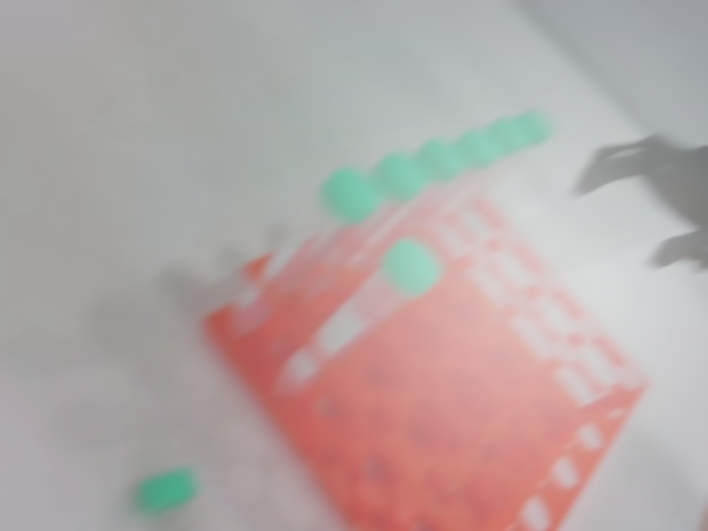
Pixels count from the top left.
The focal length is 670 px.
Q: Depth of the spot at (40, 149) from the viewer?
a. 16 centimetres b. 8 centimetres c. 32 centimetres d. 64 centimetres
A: c
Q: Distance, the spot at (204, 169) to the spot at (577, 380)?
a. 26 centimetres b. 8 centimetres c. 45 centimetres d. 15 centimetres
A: a
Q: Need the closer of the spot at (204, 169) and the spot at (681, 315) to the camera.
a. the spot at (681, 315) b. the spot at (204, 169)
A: b
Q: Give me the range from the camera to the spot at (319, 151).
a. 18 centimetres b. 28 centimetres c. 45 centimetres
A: c
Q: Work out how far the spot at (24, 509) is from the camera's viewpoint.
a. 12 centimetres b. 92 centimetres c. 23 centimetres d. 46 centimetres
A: c
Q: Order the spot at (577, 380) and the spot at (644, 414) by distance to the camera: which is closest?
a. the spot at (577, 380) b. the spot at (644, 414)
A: a
